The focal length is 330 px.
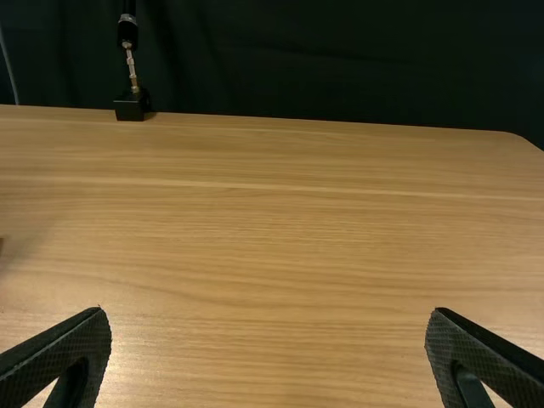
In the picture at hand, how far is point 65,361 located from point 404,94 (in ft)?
2.35

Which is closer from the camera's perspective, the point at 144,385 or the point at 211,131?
the point at 144,385

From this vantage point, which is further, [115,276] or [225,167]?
[225,167]

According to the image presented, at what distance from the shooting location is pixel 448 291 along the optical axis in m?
0.29

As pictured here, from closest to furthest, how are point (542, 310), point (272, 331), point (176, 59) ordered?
point (272, 331)
point (542, 310)
point (176, 59)

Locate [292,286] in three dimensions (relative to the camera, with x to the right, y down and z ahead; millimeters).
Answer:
(23, 72, 291)

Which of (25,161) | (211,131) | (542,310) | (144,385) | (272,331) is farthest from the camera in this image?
(211,131)

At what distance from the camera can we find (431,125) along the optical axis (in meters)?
0.69

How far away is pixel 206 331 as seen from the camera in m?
0.25

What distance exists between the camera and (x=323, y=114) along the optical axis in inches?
27.50

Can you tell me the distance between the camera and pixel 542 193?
0.44 metres

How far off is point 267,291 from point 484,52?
2.062ft

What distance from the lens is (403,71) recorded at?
2.095 ft

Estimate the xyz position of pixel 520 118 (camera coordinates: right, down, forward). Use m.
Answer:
(0.516, -0.177, 0.663)

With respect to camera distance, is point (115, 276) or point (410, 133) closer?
point (115, 276)

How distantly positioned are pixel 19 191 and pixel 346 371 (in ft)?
1.32

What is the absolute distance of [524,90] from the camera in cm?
63.5

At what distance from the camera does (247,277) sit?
0.30 m

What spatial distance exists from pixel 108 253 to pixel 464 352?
12.09 inches

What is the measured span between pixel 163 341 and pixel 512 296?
304 mm

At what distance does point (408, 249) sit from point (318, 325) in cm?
13.8

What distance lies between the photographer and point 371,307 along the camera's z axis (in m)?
0.28

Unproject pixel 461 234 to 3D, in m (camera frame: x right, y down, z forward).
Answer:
(0.215, 0.032, 0.362)
